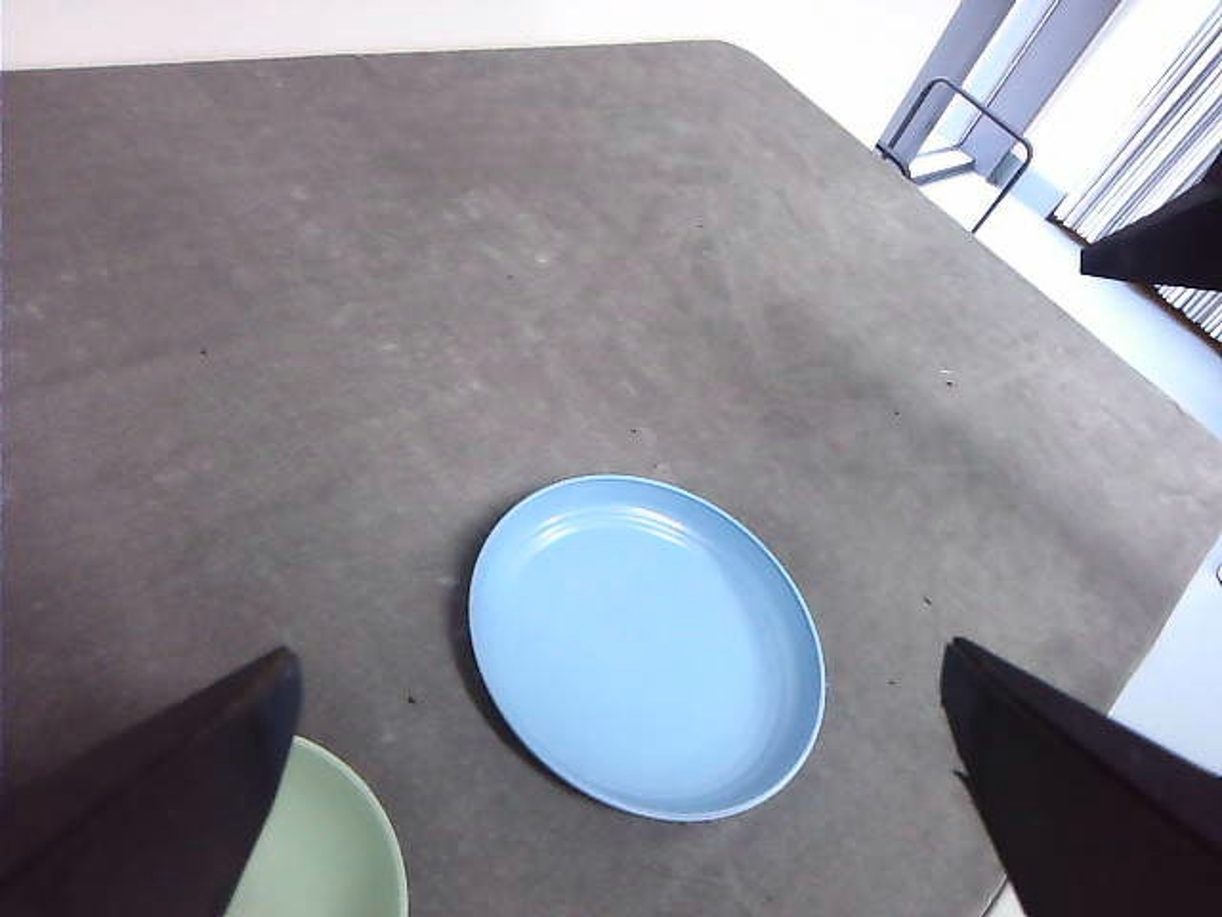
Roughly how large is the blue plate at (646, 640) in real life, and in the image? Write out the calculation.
Physical size: about 19.9 cm
Edge pixels: (510, 511), (783, 783)
Size in pixels = sqrt((783 - 510)^2 + (783 - 511)^2) = 385 px
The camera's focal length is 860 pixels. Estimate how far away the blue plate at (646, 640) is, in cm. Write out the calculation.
Distance = focal length * physical size / size in pixels = 860 * 19.9 / 385 = 44.5 cm
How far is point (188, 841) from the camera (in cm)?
9.6
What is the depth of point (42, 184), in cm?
54.1
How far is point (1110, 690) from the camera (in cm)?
59.0
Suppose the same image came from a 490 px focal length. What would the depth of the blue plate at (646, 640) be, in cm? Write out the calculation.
Distance = focal length * physical size / size in pixels = 490 * 19.9 / 385 = 25.3 cm
